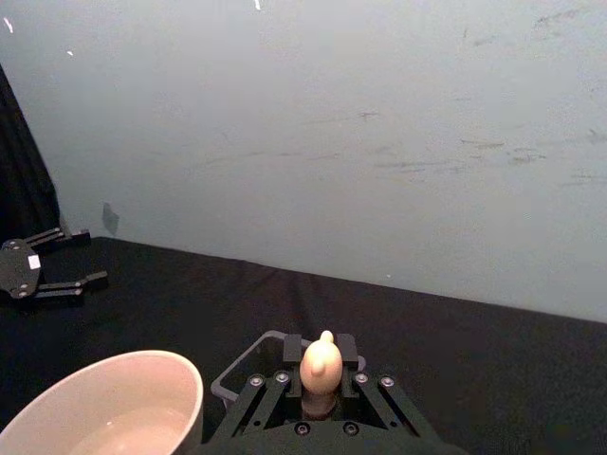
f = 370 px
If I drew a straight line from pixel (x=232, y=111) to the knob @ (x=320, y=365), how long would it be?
Looks like 45.8 centimeters.
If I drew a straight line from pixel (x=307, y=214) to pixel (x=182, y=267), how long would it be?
Looks like 24.6 centimeters.
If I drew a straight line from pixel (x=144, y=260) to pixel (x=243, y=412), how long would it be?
Looks like 62.3 centimeters.
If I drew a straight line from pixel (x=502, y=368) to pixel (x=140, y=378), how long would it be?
Looks like 31.4 centimeters.
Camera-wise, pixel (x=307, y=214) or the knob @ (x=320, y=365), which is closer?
Looks like the knob @ (x=320, y=365).
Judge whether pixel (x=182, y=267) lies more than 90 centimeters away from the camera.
No
